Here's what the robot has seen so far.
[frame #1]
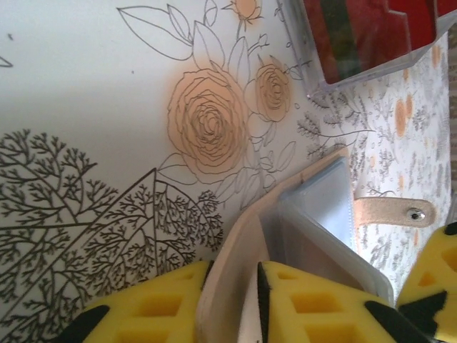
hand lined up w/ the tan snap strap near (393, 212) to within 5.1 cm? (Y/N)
N
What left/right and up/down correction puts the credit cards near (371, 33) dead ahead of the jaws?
right 6.4 cm, up 7.4 cm
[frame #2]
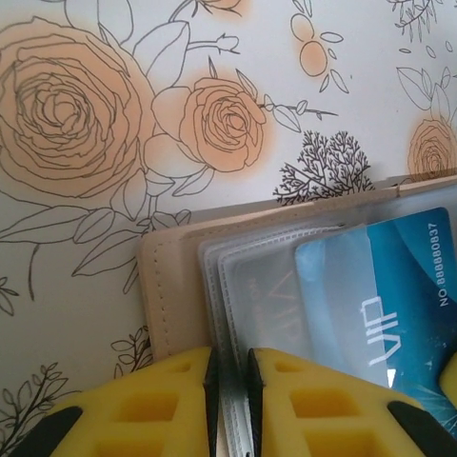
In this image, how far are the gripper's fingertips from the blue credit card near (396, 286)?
5.8 cm
